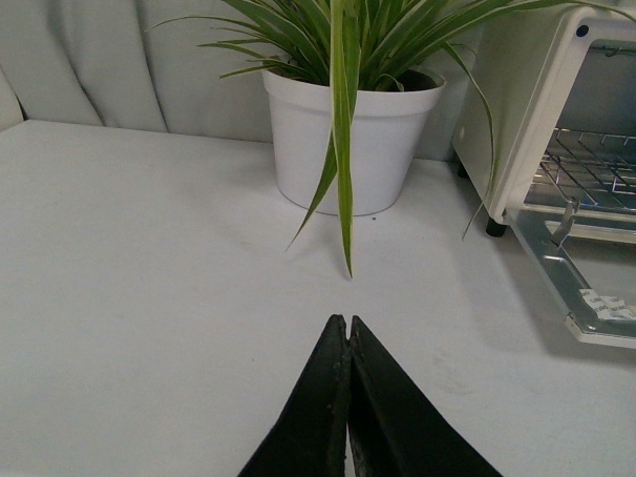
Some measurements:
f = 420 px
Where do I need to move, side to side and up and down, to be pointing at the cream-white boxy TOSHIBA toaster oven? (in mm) 180 mm to the right and 30 mm up should do it.
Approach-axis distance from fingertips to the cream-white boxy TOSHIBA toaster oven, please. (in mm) 254 mm along the approach axis.
